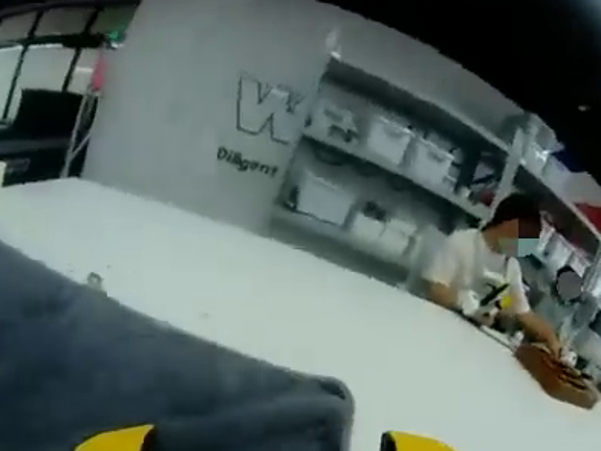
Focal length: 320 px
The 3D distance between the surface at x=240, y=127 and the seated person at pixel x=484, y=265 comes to 2104mm.
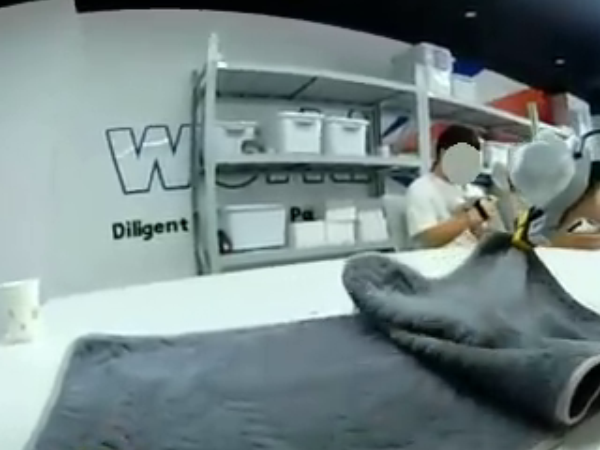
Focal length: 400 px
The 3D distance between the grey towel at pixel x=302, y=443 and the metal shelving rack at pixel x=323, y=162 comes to 2291mm.
